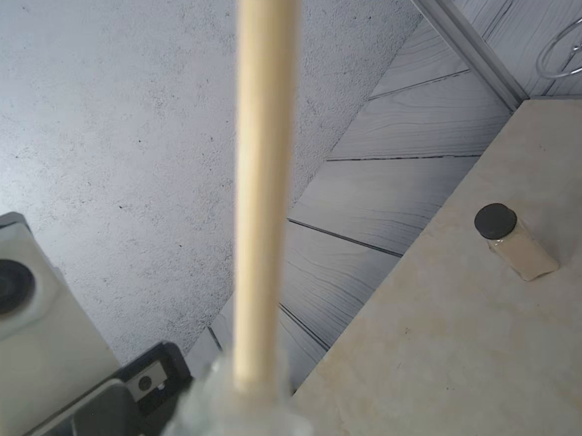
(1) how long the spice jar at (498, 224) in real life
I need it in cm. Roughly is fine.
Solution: ~10 centimeters.
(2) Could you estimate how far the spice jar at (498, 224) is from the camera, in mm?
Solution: ~401 millimeters.
